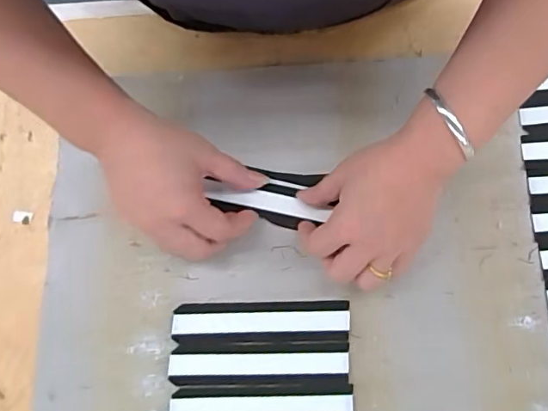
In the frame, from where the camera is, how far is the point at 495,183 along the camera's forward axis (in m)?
0.40

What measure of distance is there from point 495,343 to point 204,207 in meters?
0.25

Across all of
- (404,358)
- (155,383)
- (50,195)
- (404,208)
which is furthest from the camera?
(50,195)

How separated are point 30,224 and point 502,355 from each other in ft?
1.33

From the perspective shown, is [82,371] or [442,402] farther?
[82,371]

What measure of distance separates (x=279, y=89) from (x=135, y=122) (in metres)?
0.14

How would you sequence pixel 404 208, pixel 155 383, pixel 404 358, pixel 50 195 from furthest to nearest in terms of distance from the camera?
pixel 50 195
pixel 155 383
pixel 404 358
pixel 404 208

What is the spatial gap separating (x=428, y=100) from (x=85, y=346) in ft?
1.08

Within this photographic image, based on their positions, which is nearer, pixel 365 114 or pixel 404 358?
pixel 404 358

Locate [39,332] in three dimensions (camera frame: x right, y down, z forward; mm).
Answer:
(-179, 99, 449)

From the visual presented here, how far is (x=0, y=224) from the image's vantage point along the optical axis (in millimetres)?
481

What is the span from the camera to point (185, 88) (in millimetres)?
468

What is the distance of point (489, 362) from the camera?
37.3cm

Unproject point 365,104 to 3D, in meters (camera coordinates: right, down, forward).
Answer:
(0.083, -0.090, 0.433)

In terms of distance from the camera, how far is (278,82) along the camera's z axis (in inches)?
17.80

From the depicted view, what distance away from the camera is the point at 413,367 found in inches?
15.12

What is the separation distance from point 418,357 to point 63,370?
0.913ft

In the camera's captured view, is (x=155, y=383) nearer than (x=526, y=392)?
No

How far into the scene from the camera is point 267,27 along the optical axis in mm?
445

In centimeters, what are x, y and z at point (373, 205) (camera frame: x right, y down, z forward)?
(7.3, 0.0, 34.9)

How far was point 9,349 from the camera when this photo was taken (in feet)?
1.49

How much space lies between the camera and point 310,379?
0.40m

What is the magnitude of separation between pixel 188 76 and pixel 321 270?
214 millimetres
